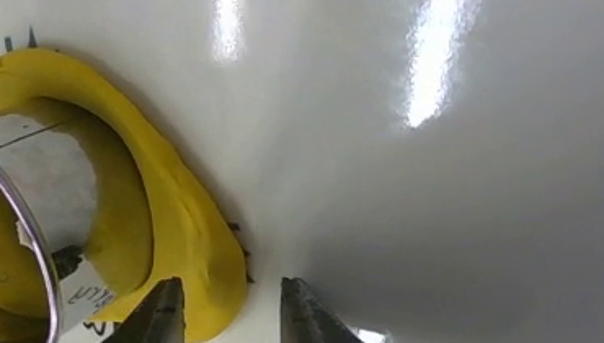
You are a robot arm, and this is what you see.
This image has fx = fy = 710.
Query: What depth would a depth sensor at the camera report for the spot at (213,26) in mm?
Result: roughly 136 millimeters
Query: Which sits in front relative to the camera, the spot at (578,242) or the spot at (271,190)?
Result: the spot at (578,242)
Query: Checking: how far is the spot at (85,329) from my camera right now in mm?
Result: roughly 203 millimeters
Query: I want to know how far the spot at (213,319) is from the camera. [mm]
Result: roughly 160 millimeters
